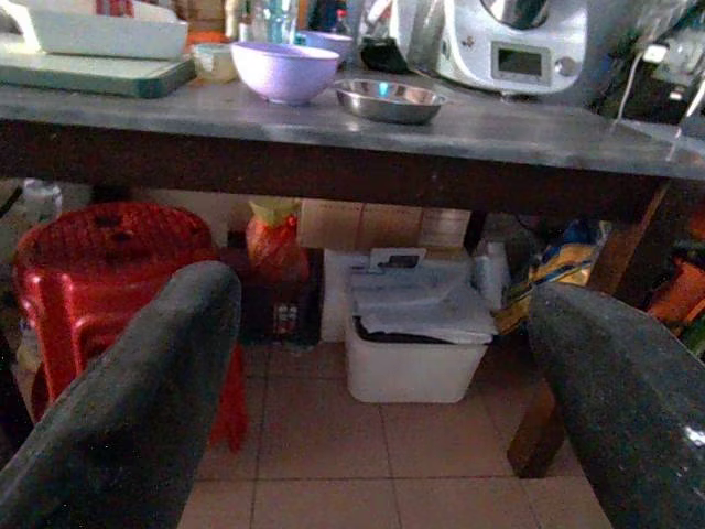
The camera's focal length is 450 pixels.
Input: Distance, pixel (632,270) to pixel (652,417) in m? Reply in plain English.
Output: Roughly 0.695 meters.
Input: Estimate the camera's range to pixel (117,284). (Unit: m) Reply in plain English.
Output: 0.641 meters, roughly.
Input: Depth order question: does pixel (632,270) come after pixel (336,19) going away from the camera?
Output: No.
Input: Need to know if pixel (652,417) is further from the camera than pixel (356,63).
Output: No.
Input: In this image, which is closer: pixel (356,377) or pixel (209,152)? Reply in plain English.
Output: Pixel (209,152) is closer to the camera.
